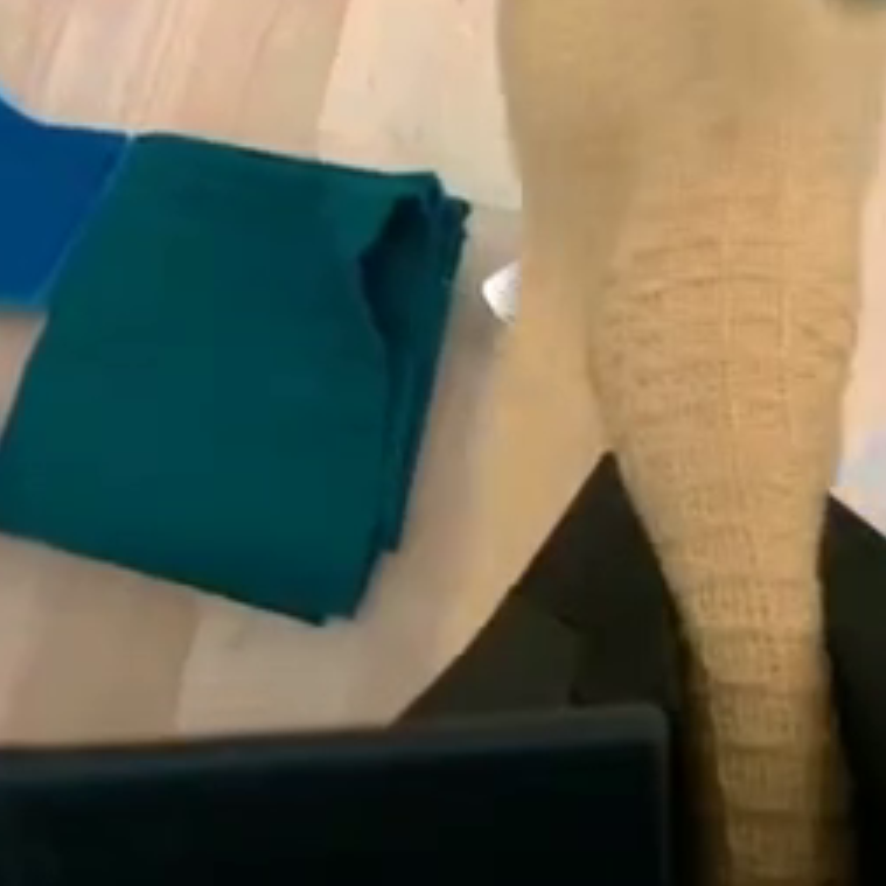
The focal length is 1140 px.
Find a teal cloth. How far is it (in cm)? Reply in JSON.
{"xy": [204, 460], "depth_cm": 32.9}
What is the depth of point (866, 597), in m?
0.08
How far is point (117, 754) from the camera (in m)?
0.04
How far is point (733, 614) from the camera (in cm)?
7.8
